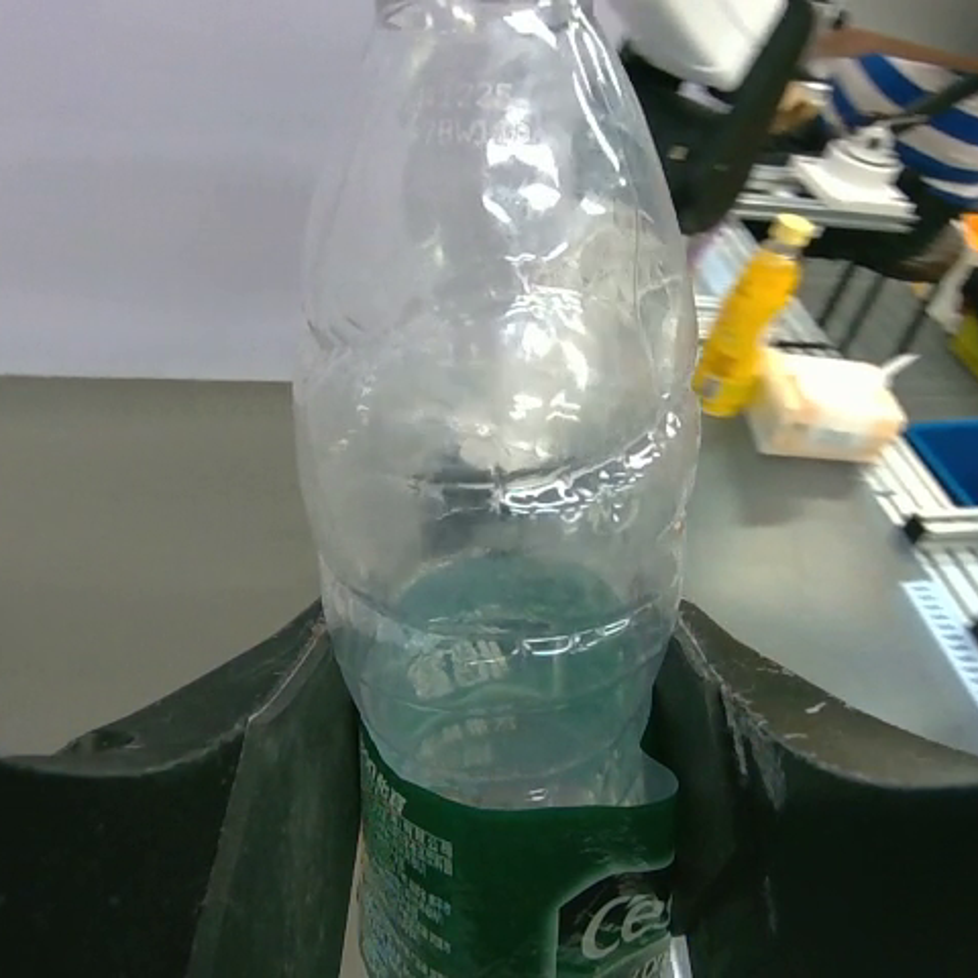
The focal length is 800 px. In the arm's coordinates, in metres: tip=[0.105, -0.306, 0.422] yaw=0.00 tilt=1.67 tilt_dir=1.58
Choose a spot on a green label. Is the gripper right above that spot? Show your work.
Green label: pixel (471, 891)
Going straight down, the gripper lands at: (506, 592)
Offset right in the image: about -0.005 m
Offset up in the image: about -0.057 m
Image right, in the arm's axes = (cos(yaw), sin(yaw)) = (cos(0.00), sin(0.00)) = (1.000, 0.000)
Image up, in the arm's axes = (-sin(yaw), cos(yaw)) = (0.000, 1.000)
Move = offset right * image right + offset up * image up = -0.005 * (1.000, 0.000) + (-0.057) * (0.000, 1.000) = (-0.005, -0.057) m
Target = tip + move = (0.105, -0.306) + (-0.005, -0.057) = (0.100, -0.363) m
Distance to move = sqrt((-0.005)^2 + (-0.057)^2) = 0.057 m
Lined up (within 0.02 m)? 0.057 >= 0.02, so no
